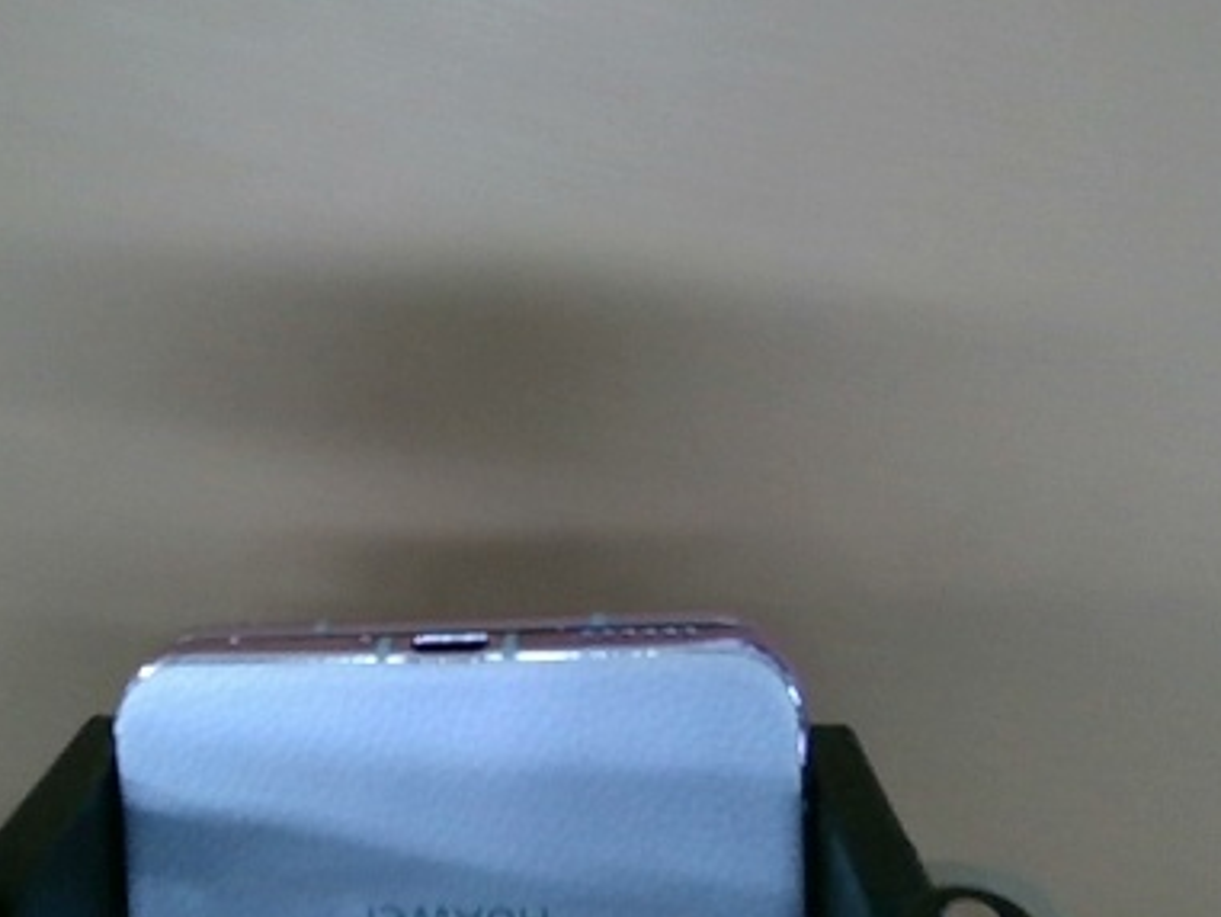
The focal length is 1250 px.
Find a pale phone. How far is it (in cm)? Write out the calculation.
Location: (507, 832)
Opposite edges: (129, 846), (801, 829)
Size in the image = √((801 - 129)² + (846 - 829)²) = 672 px
Real size ≈ 7.1 cm
Depth = focal length × real size / size in the image = 1250 × 7.1 / 672 = 13.2 cm
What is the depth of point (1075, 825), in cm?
24.4
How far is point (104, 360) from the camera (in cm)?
22.5
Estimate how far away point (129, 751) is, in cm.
13.3
